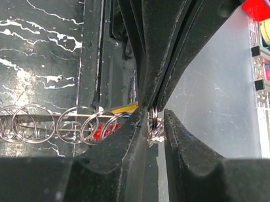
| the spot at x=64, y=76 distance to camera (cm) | 37.3 |
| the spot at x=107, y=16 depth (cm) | 43.7 |
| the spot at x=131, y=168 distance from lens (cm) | 7.3 |
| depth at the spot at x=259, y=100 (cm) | 73.2 |
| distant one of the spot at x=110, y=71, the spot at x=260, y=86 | spot at x=260, y=86 |
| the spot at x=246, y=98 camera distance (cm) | 68.4 |
